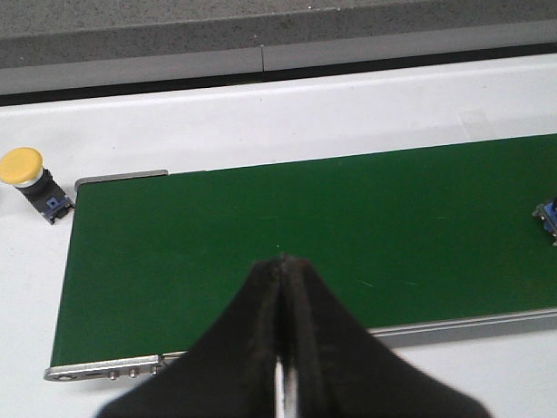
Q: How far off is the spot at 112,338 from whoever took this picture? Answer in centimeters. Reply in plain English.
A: The spot at 112,338 is at a depth of 31.8 centimeters.
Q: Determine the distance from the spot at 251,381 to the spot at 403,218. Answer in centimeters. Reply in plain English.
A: The direct distance between the spot at 251,381 and the spot at 403,218 works out to 31.0 centimeters.
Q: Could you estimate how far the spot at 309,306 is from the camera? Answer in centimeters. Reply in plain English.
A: The depth of the spot at 309,306 is 8.8 centimeters.
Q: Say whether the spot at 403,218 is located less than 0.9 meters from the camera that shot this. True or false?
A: True
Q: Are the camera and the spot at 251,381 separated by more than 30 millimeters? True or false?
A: True
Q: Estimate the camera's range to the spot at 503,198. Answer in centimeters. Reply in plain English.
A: From the viewpoint of this photo, the spot at 503,198 is 36.1 centimeters away.
